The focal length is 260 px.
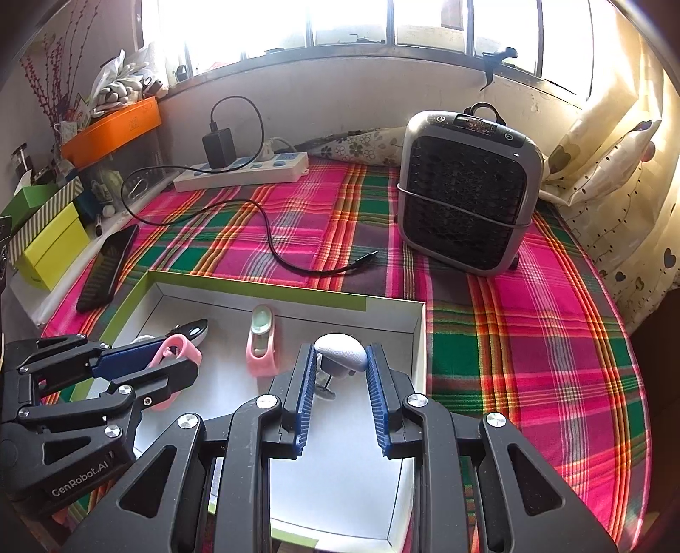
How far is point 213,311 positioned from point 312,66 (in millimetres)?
433

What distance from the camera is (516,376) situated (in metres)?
0.152

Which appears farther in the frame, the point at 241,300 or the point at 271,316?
the point at 241,300

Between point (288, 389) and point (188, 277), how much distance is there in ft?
0.510

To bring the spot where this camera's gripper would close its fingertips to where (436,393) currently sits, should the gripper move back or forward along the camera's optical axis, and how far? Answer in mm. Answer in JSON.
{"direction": "forward", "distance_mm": 24}

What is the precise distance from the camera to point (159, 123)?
40.3cm

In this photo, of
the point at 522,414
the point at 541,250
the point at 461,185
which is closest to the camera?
the point at 522,414

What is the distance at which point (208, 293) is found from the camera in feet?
0.657

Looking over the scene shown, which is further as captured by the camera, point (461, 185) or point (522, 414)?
point (461, 185)

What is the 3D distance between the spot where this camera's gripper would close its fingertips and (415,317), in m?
0.066

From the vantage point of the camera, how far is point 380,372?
0.096 metres

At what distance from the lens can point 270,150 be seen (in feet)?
1.292

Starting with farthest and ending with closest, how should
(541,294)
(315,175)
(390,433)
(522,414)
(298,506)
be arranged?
(315,175), (541,294), (522,414), (298,506), (390,433)

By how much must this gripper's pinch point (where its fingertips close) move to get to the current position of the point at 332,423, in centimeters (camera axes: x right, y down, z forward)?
(-0.4, 4.7, 1.4)

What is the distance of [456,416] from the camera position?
7.3 centimetres

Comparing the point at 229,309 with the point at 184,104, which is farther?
the point at 184,104

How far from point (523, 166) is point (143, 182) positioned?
67.3 centimetres

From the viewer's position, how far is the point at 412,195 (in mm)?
201

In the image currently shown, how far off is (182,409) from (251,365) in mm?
68

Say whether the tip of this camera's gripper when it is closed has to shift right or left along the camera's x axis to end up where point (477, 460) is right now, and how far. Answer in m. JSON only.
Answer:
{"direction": "right", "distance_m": 0.043}

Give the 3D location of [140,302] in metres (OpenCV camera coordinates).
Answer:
(-0.184, 0.016, 0.192)

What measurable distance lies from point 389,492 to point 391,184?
0.363 metres

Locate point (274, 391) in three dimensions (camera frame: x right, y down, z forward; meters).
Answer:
(-0.023, 0.038, 0.086)

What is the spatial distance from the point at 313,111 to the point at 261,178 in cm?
16.9

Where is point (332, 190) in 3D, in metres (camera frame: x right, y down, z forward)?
(-0.007, -0.131, 0.347)

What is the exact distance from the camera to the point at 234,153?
40.7 centimetres

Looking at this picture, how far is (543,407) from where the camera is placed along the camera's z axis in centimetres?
13.0
